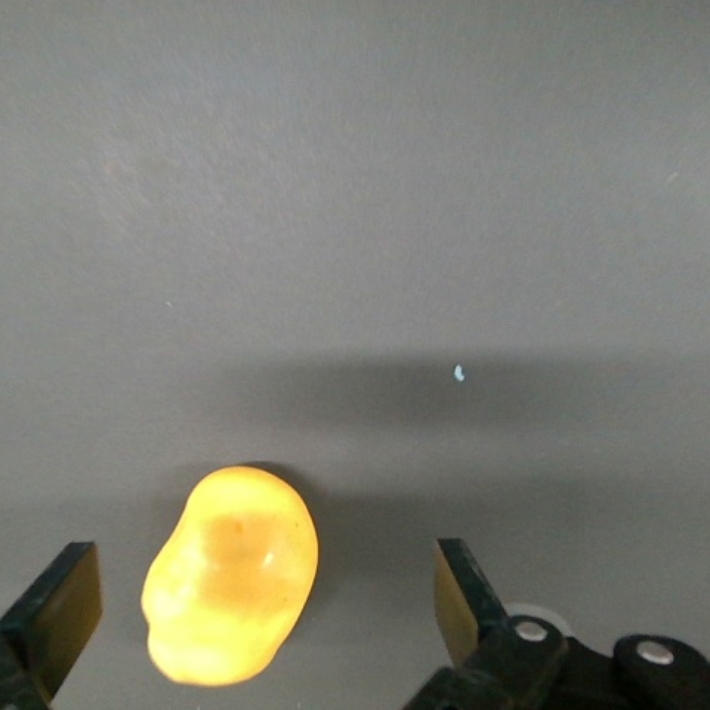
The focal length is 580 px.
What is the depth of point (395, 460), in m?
0.259
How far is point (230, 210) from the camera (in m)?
0.243
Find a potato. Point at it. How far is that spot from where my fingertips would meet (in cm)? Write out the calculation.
Where the fingertips would meet: at (268, 578), depth ≈ 16.4 cm
Potato: at (231, 574), depth ≈ 22.0 cm
Ahead = object depth - fingertip depth = 22.0 - 16.4 = 5.6 cm
Right of the fingertips ≈ -1.8 cm
Down from the fingertips ≈ 2.0 cm
Total distance = √(ahead² + right² + down²) = √(5.6² + (-1.8)² + 2.0²) = 6.2 cm
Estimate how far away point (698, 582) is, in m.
0.265
